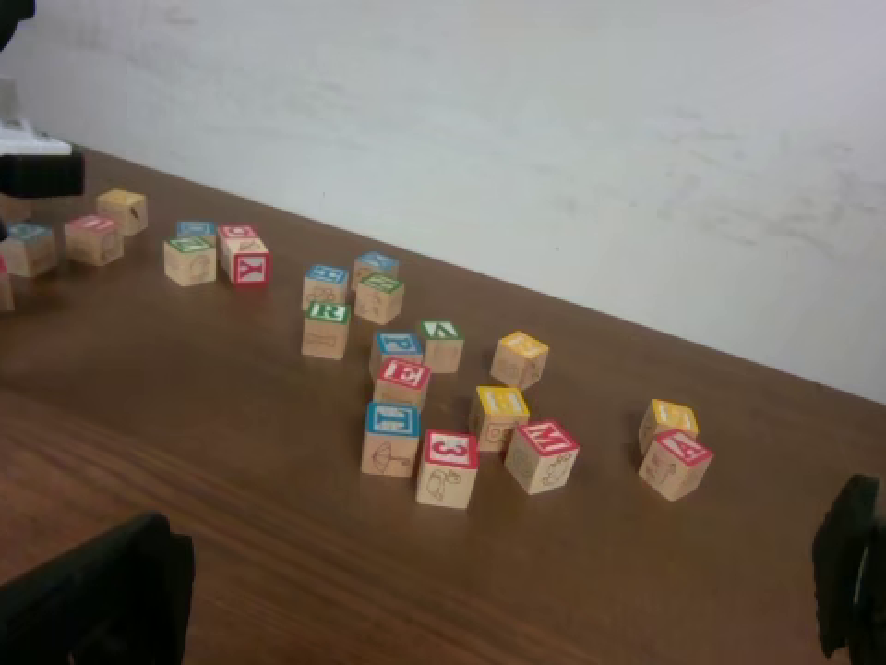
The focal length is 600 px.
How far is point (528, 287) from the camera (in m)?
0.638
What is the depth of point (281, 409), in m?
0.384
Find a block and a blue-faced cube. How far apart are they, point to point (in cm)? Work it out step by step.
Block: pixel (449, 468), depth ~ 32.7 cm
Blue-faced cube: pixel (325, 279), depth ~ 48.5 cm
Gap across the image ~ 15.8 cm
Depth gap = 48.5 - 32.7 = 15.8 cm
Distance = sqrt(gap across the image**2 + depth gap**2) = sqrt(15.8**2 + 15.8**2) = 22.3 cm
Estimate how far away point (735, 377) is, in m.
0.561
